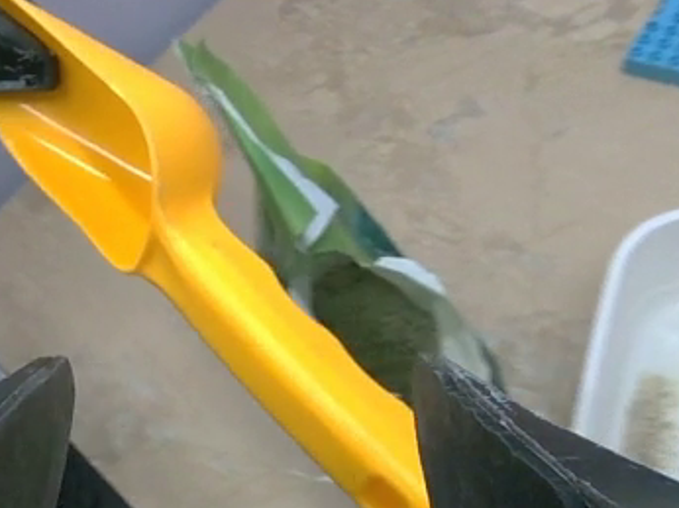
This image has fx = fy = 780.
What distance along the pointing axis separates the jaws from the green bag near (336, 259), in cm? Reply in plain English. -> Still 15.4 cm.
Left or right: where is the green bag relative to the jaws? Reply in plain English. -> Right, no doubt.
